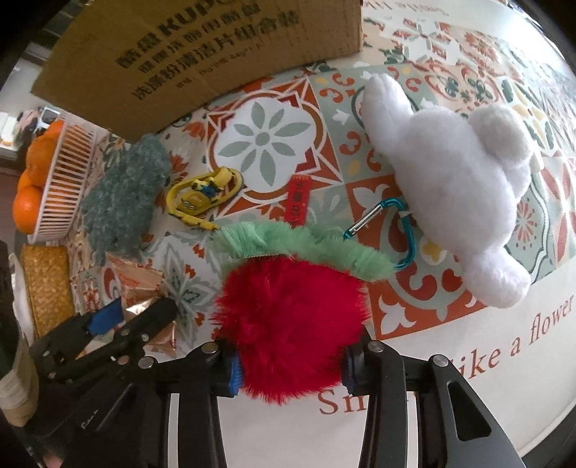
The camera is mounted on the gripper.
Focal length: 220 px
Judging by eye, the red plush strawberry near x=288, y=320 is 8.5 centimeters from the camera.
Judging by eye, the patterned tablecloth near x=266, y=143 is 14.3 centimeters from the camera.
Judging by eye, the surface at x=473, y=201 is 6.8 centimeters from the camera.
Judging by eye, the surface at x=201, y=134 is 15.8 centimeters from the camera.
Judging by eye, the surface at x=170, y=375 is 6.6 centimeters from the camera.
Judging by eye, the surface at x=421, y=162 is 8.1 centimeters from the camera.
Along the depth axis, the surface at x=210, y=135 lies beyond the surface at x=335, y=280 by 6.1 centimeters.
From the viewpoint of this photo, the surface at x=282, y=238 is 9.6 centimeters away.
